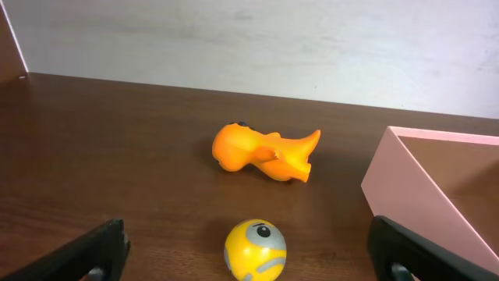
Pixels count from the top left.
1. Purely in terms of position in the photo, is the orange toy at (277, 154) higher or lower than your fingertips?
Higher.
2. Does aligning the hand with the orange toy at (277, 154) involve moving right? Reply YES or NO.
YES.
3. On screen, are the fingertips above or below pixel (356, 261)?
Above.
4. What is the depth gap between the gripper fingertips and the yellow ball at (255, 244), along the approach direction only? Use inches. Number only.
3.4
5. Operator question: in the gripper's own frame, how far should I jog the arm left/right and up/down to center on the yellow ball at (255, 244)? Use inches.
0.2 right, then 4.1 down
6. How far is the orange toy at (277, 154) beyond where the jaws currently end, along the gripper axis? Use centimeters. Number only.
21.0
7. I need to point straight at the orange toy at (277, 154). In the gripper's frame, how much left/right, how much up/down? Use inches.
1.4 right, then 3.3 down
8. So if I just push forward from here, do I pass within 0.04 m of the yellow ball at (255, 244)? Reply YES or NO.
NO.
